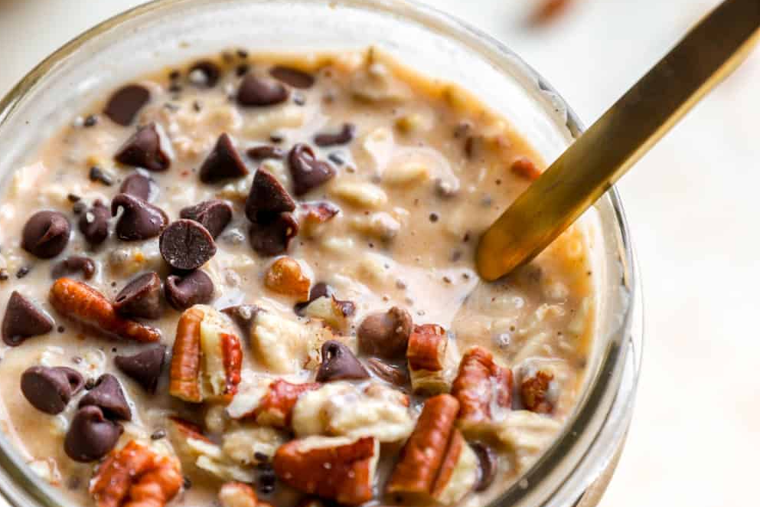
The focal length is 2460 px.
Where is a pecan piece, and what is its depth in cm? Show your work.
Pixel: (96, 310)
Opposite edges: (53, 286), (156, 341)
Size in the image = √((156 − 53)² + (341 − 286)²) = 117 px
Real size ≈ 1.5 cm
Distance = focal length × real size ÷ size in the image = 2460 × 1.5 ÷ 117 = 31.5 cm
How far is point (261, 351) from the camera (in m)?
0.303
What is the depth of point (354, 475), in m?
0.291
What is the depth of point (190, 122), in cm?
32.8
